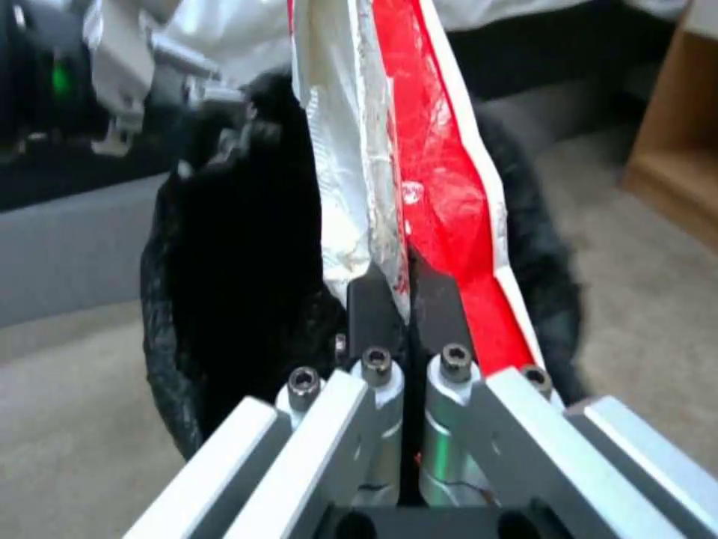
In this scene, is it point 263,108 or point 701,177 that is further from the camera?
point 701,177

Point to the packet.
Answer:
(434, 173)

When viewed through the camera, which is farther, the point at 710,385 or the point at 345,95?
the point at 710,385

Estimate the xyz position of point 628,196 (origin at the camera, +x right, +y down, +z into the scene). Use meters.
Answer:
(0.618, -0.129, 0.823)

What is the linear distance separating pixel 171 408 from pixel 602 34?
3.141 ft

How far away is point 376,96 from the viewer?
4.93 inches

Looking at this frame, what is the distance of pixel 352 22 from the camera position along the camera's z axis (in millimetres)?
122

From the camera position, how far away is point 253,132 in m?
0.254

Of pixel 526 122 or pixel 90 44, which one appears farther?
pixel 526 122

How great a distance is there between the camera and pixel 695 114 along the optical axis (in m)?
0.812

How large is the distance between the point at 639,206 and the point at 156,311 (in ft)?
3.116

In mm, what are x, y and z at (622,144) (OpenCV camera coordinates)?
(718, -259, 978)

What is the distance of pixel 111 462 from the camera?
476mm

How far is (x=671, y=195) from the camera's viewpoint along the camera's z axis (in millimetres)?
781

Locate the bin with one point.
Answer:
(239,284)

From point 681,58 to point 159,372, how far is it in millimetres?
998

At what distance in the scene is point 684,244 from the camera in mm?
714

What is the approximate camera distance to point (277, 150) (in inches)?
10.52

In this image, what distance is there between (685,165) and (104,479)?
1.135 m
